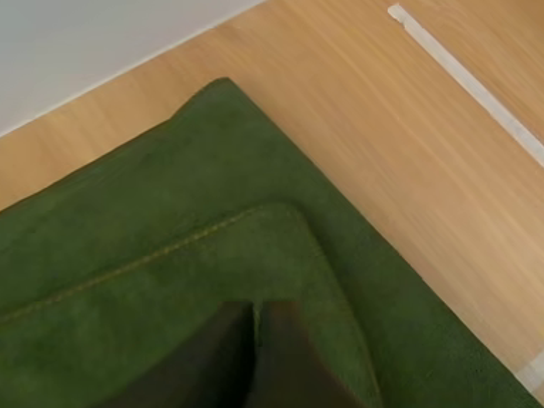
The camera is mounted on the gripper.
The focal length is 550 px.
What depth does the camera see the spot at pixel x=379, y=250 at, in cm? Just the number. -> 33.9
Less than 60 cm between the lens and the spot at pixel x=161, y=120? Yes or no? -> yes
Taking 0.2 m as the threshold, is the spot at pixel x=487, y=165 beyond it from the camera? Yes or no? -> yes
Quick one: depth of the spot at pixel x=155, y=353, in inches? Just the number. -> 12.8
